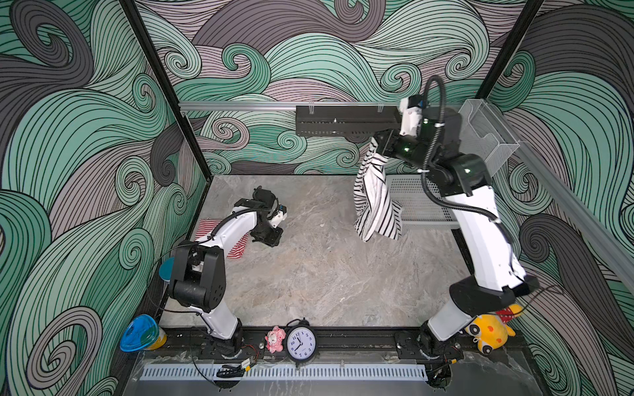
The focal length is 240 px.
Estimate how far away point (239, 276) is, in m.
0.90
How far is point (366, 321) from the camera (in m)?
0.80
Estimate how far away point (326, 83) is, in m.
0.91
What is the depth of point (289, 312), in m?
0.82
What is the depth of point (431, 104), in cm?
97.0
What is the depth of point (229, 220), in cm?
57.8
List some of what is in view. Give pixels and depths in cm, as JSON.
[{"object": "black base rail", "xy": [327, 337], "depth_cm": 77.3}, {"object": "black round alarm clock", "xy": [301, 342], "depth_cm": 73.1}, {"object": "pink plush toy", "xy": [274, 339], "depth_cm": 72.6}, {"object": "blue yellow plastic toy", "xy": [142, 332], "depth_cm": 68.9}, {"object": "white slotted cable duct", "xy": [193, 372], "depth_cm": 70.8}]
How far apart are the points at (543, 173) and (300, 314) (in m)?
0.84
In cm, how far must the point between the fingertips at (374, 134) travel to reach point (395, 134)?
10.6
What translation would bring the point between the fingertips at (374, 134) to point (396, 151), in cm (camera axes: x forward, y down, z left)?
-9.4, 6.3, -2.4
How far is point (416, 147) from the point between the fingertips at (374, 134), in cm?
16.0
